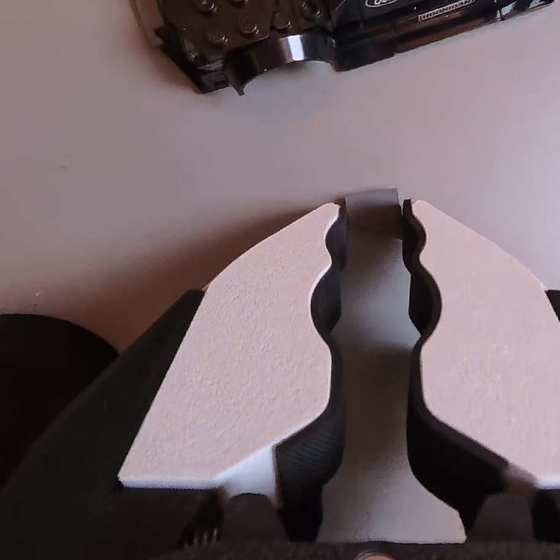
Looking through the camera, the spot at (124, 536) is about 65 millimetres away.
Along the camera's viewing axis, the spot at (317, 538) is 161 millimetres out.
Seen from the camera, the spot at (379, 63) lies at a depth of 140 millimetres.
